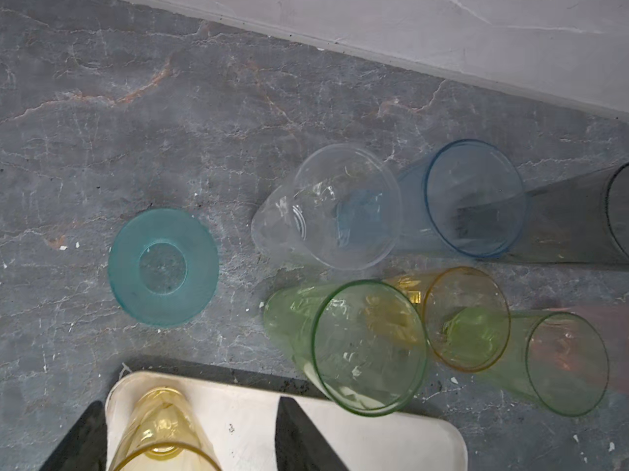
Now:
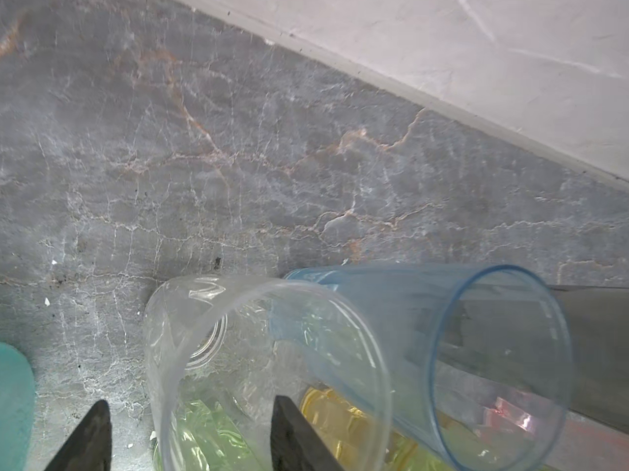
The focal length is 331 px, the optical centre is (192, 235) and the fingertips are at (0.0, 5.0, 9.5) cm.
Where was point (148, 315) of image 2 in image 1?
[252, 227]
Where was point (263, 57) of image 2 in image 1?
[317, 59]
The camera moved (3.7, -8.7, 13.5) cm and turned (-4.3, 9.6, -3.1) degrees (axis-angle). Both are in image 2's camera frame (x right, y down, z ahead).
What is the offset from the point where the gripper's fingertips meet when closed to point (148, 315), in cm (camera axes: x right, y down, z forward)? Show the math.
In image 1: (252, 227)
Lens distortion: small
Corrected for the turn = (252, 227) rotated by (4.3, -9.6, 3.1) degrees = (197, 204)
Disparity in y = 204 − 315 = -111 px
Pixels from centre = 204 − 235 = -31 px
Depth = (focal length × move down − pixels from centre × move ahead) ÷ disparity = (331 × (-8.7) − (-31) × 13.5) ÷ (-111) = (-2879.7 − (-418.5)) ÷ (-111) = -2461.2 ÷ (-111) = 22.2 cm
Right of the camera ≈ -3.0 cm
Down from the camera ≈ 5.0 cm
From the fingertips = (right, down, depth) − fingertips = (-3.0, 5.0, 22.2) − (0.0, 5.0, 9.5) = (-3.0, 0.0, 12.7) cm
Between the fingers? no
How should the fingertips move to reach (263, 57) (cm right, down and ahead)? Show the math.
In image 1: (317, 59)
Lens distortion: small, but non-square pixels can throw off triangulation
Estimated depth ≈ 26.1 cm
Right of the camera ≈ 5.6 cm
Down from the camera ≈ -13.2 cm
From the fingertips = (right, down, depth) − fingertips = (5.6, -13.2, 26.1) − (0.0, 5.0, 9.5) = (5.6, -18.2, 16.6) cm
Between the fingers? no
